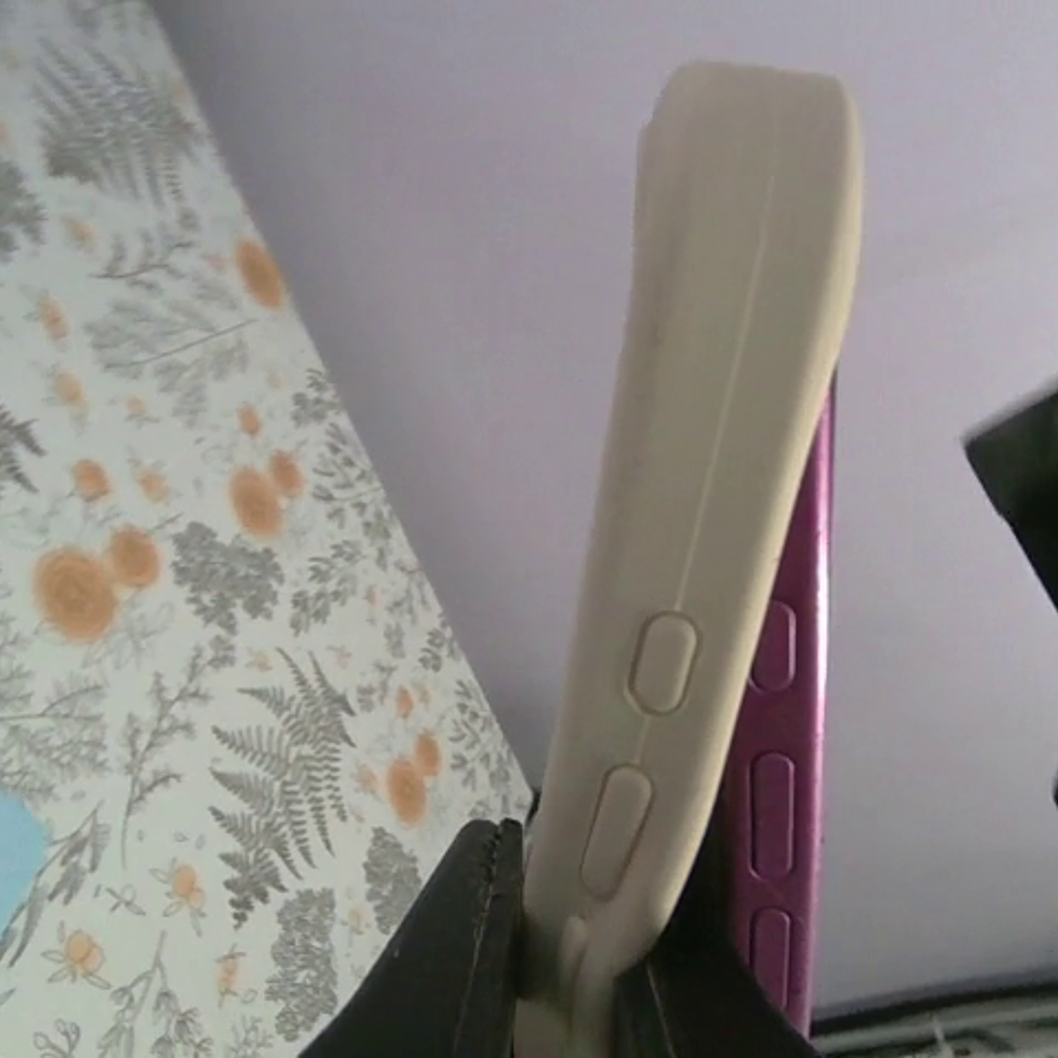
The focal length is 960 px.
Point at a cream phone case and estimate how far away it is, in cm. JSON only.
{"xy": [746, 203], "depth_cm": 5.4}
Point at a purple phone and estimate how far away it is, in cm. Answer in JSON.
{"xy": [772, 772], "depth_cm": 7.3}
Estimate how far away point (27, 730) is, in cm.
35.8
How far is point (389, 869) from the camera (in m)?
0.540
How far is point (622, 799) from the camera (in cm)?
6.5
